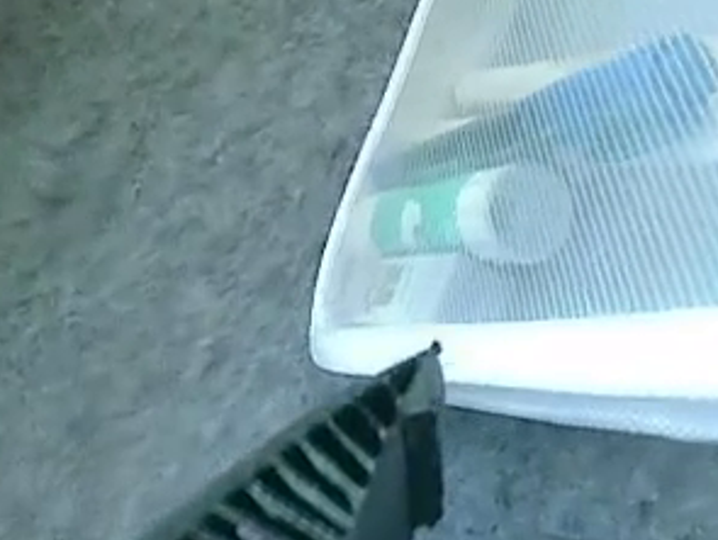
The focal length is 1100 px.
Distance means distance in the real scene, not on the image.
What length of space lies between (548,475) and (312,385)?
0.07m

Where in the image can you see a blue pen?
(634, 88)

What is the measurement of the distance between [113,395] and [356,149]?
0.333 feet

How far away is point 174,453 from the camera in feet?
1.04

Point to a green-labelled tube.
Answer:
[478,215]

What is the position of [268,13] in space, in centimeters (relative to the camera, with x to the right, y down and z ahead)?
(-3.0, -8.6, 36.8)

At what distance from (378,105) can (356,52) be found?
0.02 meters

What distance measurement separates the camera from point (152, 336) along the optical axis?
1.106ft

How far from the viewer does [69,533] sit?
32.3cm

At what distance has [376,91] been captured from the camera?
1.096 feet

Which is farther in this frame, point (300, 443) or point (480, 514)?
point (480, 514)

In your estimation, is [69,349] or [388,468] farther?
[69,349]

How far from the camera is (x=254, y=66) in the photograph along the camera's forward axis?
361mm

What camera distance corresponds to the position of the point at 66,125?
0.39 m

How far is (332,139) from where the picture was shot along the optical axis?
13.15 inches

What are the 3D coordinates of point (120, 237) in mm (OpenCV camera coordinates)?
(-75, -11, 359)

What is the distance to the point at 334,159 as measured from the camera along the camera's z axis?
33.1 cm

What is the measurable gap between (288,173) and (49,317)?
3.53 inches

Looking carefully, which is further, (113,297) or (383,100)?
(113,297)
